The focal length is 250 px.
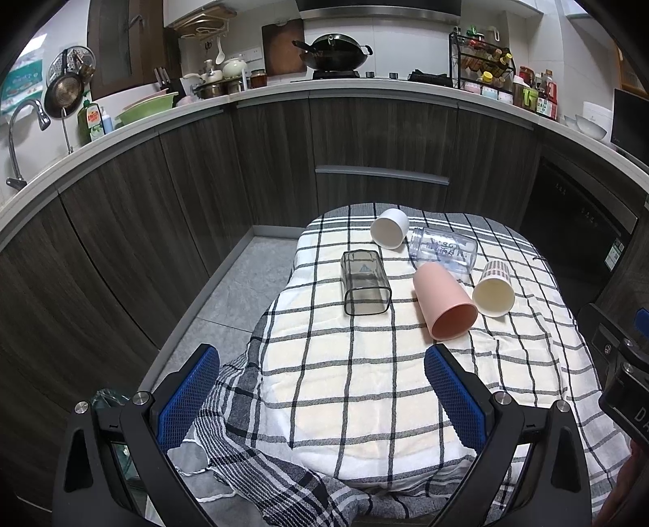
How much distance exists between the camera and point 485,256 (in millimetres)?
450

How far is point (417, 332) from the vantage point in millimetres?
333

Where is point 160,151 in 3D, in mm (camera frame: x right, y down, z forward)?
(-537, -411, 625)

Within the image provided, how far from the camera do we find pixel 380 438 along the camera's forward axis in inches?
9.03

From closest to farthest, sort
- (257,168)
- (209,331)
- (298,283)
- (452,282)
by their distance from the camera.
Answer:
(452,282) → (298,283) → (209,331) → (257,168)

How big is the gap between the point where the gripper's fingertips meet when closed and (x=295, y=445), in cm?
18.6

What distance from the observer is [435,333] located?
12.20 inches

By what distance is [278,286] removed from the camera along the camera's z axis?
112.2 centimetres

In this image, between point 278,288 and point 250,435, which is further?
point 278,288

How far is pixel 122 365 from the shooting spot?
577mm

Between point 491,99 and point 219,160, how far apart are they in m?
1.157

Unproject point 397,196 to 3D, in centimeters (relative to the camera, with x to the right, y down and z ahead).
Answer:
(33.5, -34.9, 102.8)

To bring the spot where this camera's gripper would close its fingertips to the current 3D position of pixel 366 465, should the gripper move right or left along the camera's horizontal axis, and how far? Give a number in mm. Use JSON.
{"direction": "right", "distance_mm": 48}

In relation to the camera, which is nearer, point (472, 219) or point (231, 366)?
point (231, 366)

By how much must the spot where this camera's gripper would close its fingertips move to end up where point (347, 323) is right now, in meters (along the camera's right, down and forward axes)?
(0.036, 0.035, 0.224)

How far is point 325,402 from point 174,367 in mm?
825

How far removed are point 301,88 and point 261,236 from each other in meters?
0.859

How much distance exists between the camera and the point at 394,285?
406 mm

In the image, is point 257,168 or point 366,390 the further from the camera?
point 257,168

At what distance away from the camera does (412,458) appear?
0.206 m

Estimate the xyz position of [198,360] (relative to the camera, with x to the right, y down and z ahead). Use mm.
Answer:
(-50, 34, 88)

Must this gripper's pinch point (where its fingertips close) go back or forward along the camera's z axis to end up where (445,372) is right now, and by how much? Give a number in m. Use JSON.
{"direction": "back", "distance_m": 0.046}

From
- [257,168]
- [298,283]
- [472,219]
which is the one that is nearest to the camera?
[298,283]

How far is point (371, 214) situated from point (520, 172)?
2.662 feet

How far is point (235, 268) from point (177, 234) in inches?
17.63

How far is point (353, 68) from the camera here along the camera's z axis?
2.972 ft

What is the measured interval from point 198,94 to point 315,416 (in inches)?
70.23
